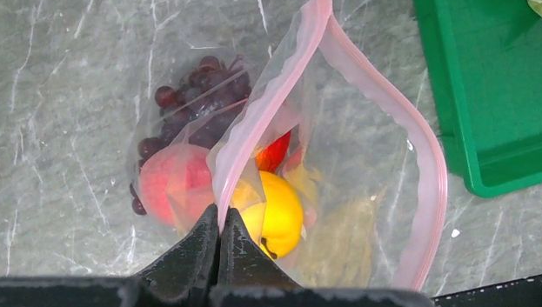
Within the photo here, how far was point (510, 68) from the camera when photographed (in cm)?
42.9

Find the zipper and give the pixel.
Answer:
(262, 113)

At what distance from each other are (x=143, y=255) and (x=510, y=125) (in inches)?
16.93

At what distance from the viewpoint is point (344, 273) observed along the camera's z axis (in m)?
0.434

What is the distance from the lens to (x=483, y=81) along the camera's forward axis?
42.6 centimetres

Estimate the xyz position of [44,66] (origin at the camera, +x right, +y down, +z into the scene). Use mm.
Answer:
(-234, -90, 372)

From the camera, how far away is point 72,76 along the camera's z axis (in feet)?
1.236

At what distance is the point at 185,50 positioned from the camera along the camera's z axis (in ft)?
1.274

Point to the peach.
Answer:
(168, 186)

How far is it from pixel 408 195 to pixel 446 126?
0.085 metres

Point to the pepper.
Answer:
(272, 151)

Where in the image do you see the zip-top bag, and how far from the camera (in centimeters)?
[359,176], 42.4 centimeters

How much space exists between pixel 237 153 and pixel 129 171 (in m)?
0.294

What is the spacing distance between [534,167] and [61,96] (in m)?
0.489

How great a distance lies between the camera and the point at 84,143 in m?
0.385

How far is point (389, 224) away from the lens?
43.4cm

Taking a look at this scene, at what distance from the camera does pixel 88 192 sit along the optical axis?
39.0cm

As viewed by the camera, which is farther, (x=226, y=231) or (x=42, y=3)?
(x=42, y=3)

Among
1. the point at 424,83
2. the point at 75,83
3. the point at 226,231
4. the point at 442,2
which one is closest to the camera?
the point at 226,231

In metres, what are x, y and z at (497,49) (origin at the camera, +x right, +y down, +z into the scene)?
(0.241, -0.111, 0.425)
